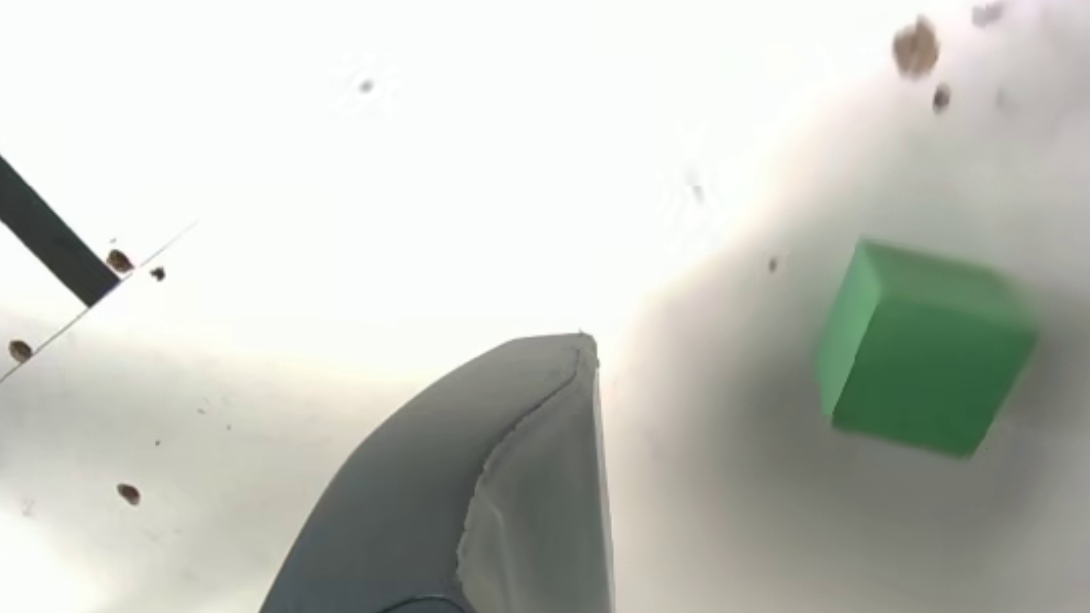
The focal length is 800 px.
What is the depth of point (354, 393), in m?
0.28
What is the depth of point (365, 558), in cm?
8.1
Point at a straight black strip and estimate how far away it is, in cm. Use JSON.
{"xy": [23, 203], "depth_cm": 26.0}
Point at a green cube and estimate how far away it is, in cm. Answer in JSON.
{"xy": [923, 348], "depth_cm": 19.7}
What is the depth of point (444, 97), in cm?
22.2
